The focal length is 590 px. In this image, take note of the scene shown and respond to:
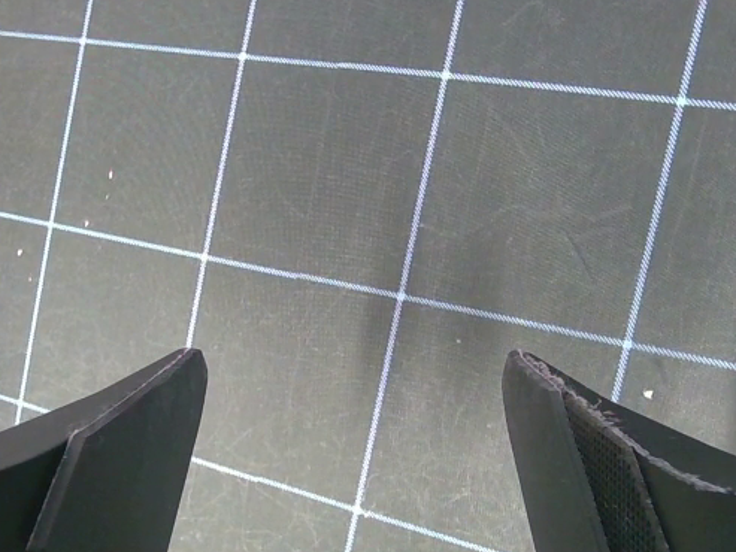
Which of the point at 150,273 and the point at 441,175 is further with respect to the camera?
the point at 150,273

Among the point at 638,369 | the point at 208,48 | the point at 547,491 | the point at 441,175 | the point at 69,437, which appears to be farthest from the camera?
the point at 208,48

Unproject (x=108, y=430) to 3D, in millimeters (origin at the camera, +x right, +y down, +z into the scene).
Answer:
(-41, 25, 91)

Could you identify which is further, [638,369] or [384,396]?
[384,396]

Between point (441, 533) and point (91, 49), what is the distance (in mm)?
325

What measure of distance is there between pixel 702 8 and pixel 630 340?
0.147 m

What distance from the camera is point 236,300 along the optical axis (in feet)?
1.009

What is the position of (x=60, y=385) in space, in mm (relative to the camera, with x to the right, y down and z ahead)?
(-180, 64, 335)

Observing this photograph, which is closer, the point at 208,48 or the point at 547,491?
the point at 547,491

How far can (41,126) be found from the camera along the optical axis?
34.4 cm

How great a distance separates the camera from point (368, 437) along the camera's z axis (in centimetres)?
28.7

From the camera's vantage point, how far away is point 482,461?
0.892 ft

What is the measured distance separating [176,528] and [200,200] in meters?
0.180

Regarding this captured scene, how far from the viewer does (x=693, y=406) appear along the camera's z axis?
0.819ft

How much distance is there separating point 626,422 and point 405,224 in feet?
0.639

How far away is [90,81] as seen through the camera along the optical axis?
336 mm

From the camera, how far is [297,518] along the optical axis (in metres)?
0.295

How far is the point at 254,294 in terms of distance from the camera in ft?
1.001

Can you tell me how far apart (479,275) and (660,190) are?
0.086 meters

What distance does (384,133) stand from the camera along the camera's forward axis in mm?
290

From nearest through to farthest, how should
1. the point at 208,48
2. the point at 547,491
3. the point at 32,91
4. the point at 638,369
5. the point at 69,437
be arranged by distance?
the point at 69,437, the point at 547,491, the point at 638,369, the point at 208,48, the point at 32,91

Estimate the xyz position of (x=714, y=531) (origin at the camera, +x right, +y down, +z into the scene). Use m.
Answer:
(0.038, 0.028, 0.063)

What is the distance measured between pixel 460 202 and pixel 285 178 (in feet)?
0.297
